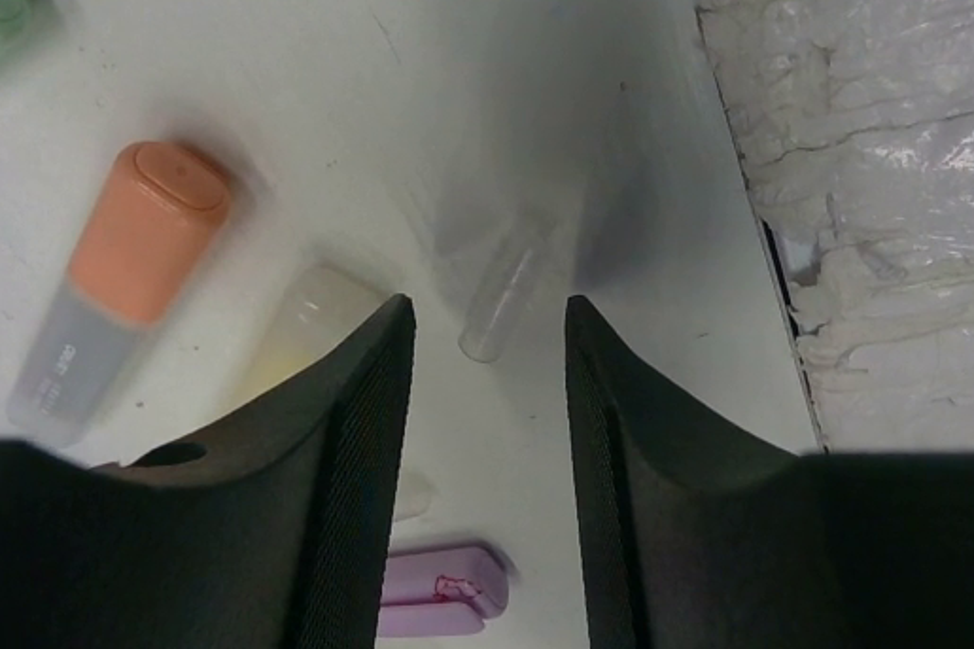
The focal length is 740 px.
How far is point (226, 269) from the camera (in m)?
0.171
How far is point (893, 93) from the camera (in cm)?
11.5
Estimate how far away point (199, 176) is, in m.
0.146
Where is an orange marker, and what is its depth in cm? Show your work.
Location: (159, 214)
Edges: (66, 271), (159, 317)
Span in the image = sqrt((159 - 66)**2 + (317 - 271)**2) = 104 px
Physical span ~ 2.2 cm
Depth = focal length * physical span / span in the image = 740 * 2.2 / 104 = 15.7 cm
